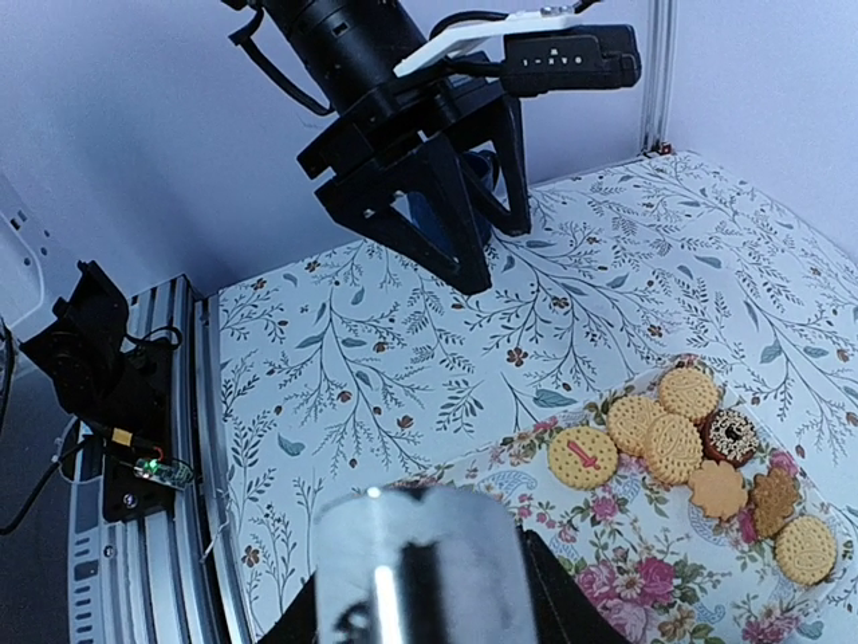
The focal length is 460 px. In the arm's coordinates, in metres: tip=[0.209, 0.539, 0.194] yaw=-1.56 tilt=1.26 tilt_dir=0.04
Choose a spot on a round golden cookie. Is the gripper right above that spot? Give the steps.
Round golden cookie: pixel (633, 415)
Where the gripper would land: (477, 641)
Offset right in the picture ≈ 0.121 m
Offset up in the picture ≈ 0.136 m
Picture right, in the arm's axes = (cos(yaw), sin(yaw)) = (cos(-1.56), sin(-1.56)) = (0.011, -1.000)
Picture up, in the arm's axes = (-sin(yaw), cos(yaw)) = (1.000, 0.011)
Move = offset right · picture right + offset up · picture up = 0.121 · (0.011, -1.000) + 0.136 · (1.000, 0.011) = (0.137, -0.120) m
New position = tip + move = (0.209, 0.539) + (0.137, -0.120) = (0.346, 0.419) m
Length of the move = √(0.137² + (-0.120)²) = 0.182 m
Lined up (within 0.02 m)? 0.182 ≥ 0.02, so no
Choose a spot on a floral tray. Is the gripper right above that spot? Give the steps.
Floral tray: pixel (672, 576)
Where the gripper would land: (477, 641)
Offset right in the picture ≈ 0.121 m
Offset up in the picture ≈ 0.021 m
Picture right, in the arm's axes = (cos(yaw), sin(yaw)) = (cos(-1.56), sin(-1.56)) = (0.011, -1.000)
Picture up, in the arm's axes = (-sin(yaw), cos(yaw)) = (1.000, 0.011)
Move = offset right · picture right + offset up · picture up = 0.121 · (0.011, -1.000) + 0.021 · (1.000, 0.011) = (0.022, -0.121) m
New position = tip + move = (0.209, 0.539) + (0.022, -0.121) = (0.231, 0.418) m
Length of the move = √(0.022² + (-0.121)²) = 0.123 m
Lined up (within 0.02 m)? 0.123 ≥ 0.02, so no
